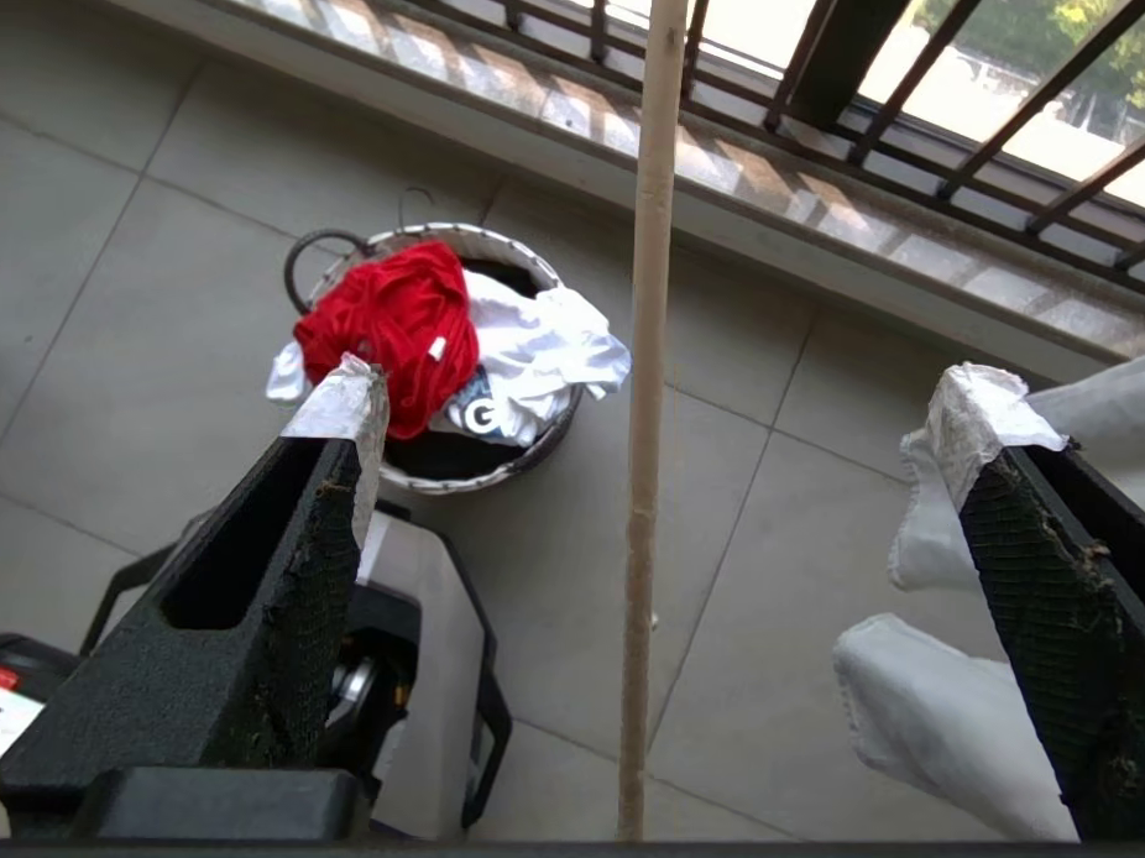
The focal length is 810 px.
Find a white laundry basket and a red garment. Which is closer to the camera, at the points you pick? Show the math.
White laundry basket: pixel (481, 244), depth ≈ 112.0 cm
Red garment: pixel (393, 309), depth ≈ 101.5 cm
Compare the depths: 101.5 < 112.0
Closer to the camera: red garment
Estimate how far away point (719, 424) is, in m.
1.40
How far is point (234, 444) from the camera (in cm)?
143.2
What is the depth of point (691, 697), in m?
1.37
